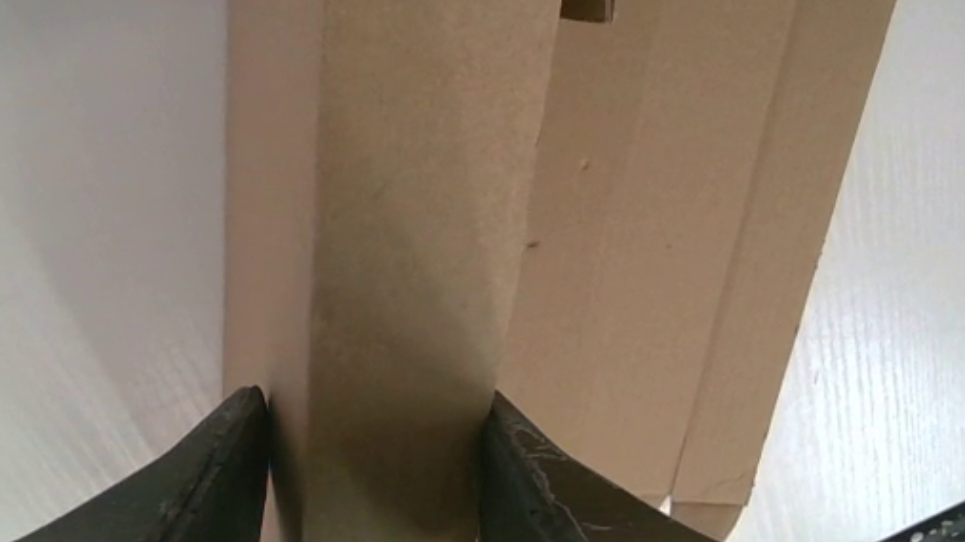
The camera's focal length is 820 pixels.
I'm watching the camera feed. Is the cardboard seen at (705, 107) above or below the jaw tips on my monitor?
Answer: Above
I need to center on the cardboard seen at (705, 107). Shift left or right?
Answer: Right
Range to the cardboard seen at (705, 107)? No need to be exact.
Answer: Roughly 24 cm
